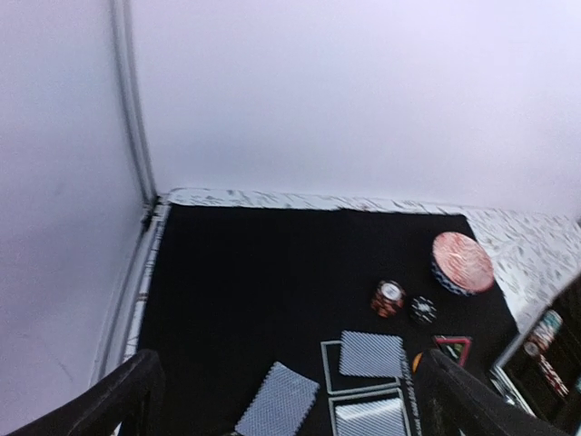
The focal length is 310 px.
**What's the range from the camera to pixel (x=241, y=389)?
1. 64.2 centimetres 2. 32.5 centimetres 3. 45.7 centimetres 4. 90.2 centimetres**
2

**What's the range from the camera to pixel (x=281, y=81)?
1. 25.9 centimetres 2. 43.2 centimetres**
2

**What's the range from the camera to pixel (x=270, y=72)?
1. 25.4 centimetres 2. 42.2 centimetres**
2

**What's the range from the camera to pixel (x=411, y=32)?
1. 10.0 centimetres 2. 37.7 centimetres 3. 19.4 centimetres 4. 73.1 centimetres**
2

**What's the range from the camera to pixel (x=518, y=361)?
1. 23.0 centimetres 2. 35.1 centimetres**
2

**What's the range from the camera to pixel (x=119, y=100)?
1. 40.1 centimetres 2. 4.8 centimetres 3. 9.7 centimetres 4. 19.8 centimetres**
1

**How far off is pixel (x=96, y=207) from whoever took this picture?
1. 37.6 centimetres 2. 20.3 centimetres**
1

